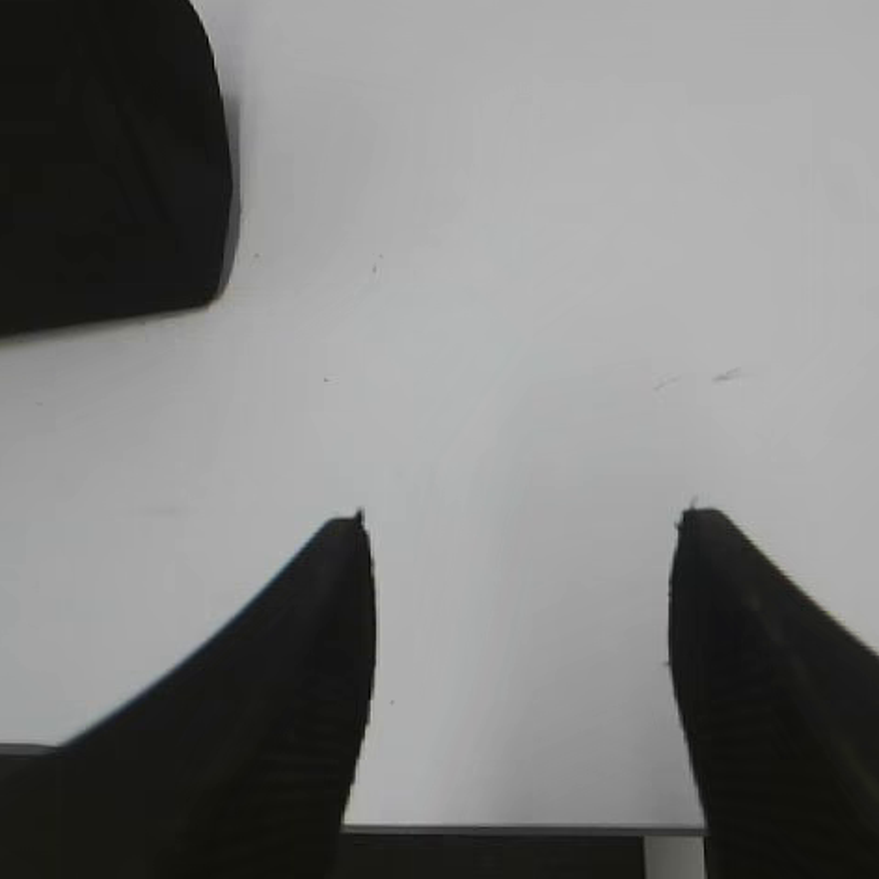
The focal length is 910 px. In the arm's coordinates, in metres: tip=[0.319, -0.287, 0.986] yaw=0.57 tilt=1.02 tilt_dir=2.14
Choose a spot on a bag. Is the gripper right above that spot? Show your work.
Bag: at (77, 155)
Going straight down, the gripper lands at: (524, 842)
Gap right in the image: about -0.167 m
Gap up in the image: about 0.229 m
Image right, in the arm's axes = (cos(yaw), sin(yaw)) = (cos(0.57), sin(0.57)) = (0.842, 0.540)
Image up, in the arm's axes = (-sin(yaw), cos(yaw)) = (-0.540, 0.842)
Move = gap right * image right + gap up * image up = -0.167 * (0.842, 0.540) + 0.229 * (-0.540, 0.842) = (-0.264, 0.103) m
Goal = tip + move = (0.319, -0.287) + (-0.264, 0.103) = (0.055, -0.184) m
Length of the move = sqrt((-0.264)^2 + 0.103^2) = 0.283 m
Lined up (within 0.02 m)? 0.283 >= 0.02, so no
